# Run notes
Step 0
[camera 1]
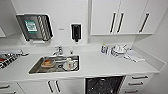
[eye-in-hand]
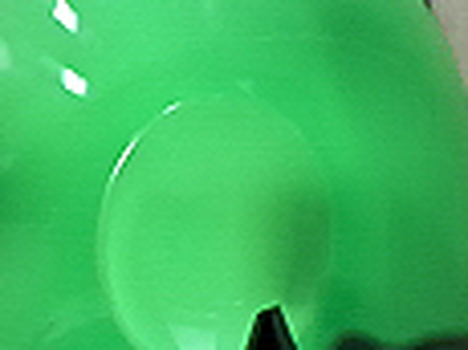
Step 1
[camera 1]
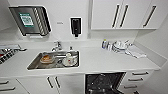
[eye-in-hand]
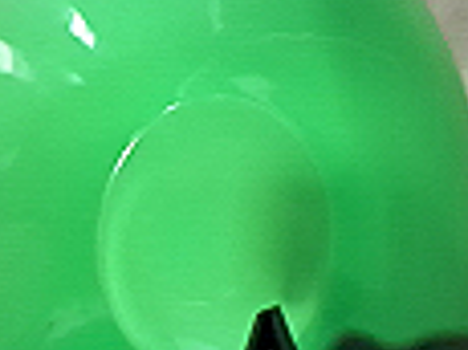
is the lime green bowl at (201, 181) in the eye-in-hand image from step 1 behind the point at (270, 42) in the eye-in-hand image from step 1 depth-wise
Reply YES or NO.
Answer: YES
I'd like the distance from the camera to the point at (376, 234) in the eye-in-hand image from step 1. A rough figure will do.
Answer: Its depth is about 5 in.
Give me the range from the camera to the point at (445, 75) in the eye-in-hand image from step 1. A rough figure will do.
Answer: 4 in, roughly.
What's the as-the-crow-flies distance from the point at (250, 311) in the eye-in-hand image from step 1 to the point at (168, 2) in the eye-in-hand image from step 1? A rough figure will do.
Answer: About 5 in apart.
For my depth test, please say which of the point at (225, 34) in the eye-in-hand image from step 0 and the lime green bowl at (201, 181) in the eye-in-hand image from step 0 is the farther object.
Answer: The lime green bowl at (201, 181) in the eye-in-hand image from step 0 is farther.
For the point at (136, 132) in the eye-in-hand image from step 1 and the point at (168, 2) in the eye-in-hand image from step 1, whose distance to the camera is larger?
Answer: The point at (136, 132) in the eye-in-hand image from step 1.
